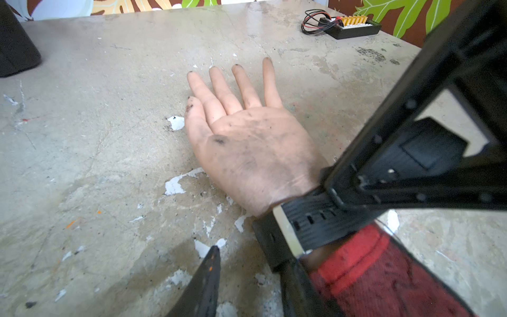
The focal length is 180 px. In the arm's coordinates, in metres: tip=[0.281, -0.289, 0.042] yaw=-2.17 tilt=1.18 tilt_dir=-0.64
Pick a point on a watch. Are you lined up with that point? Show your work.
Watch: at (309, 219)
Spot straight below the gripper: (247, 268)
Offset right in the picture ≈ 0.026 m
Offset up in the picture ≈ 0.010 m
Picture right, in the arm's axes = (cos(yaw), sin(yaw)) = (cos(-2.17), sin(-2.17)) = (-0.564, -0.826)
Picture up, in the arm's axes = (-sin(yaw), cos(yaw)) = (0.826, -0.564)
Move = offset right · picture right + offset up · picture up = 0.026 · (-0.564, -0.826) + 0.010 · (0.826, -0.564) = (-0.006, -0.027) m
New position = tip + move = (0.281, -0.289) + (-0.006, -0.027) = (0.275, -0.316) m
Length of the move = √((-0.006)² + (-0.027)²) = 0.028 m
Lined up (within 0.02 m)? 0.028 ≥ 0.02, so no
